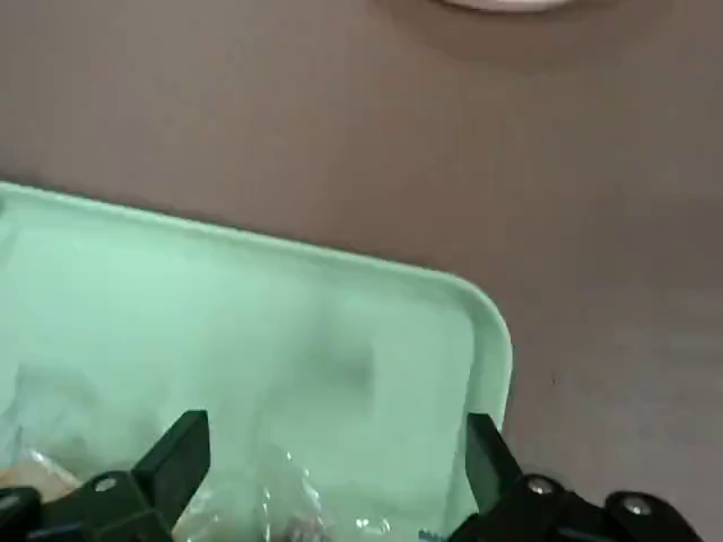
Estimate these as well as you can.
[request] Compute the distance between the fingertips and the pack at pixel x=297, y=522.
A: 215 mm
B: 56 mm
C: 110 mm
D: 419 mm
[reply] B
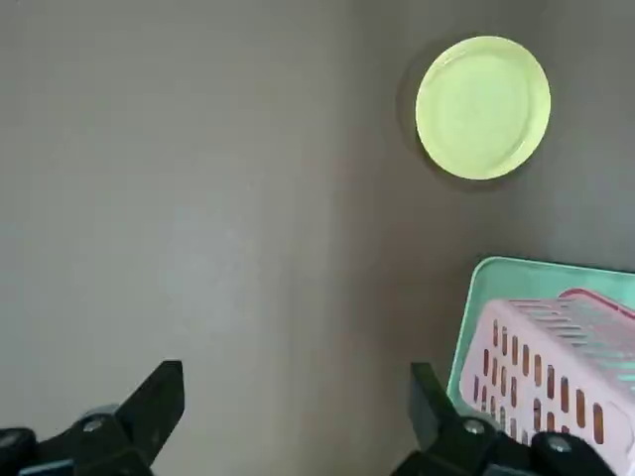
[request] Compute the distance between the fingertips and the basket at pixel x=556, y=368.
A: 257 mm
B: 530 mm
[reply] A
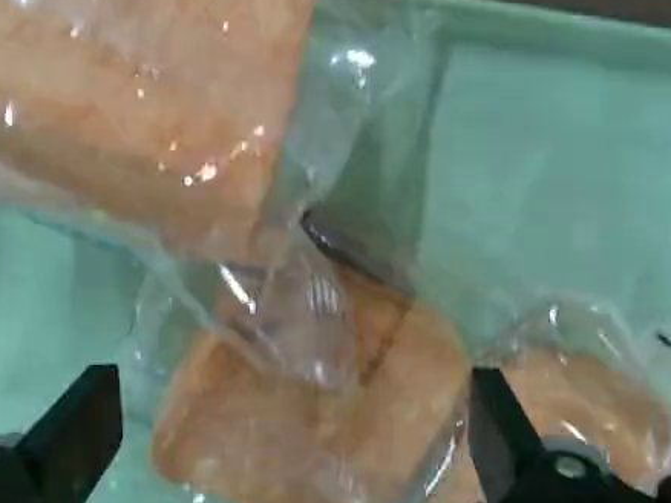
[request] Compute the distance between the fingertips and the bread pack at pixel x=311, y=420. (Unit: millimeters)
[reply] 15 mm
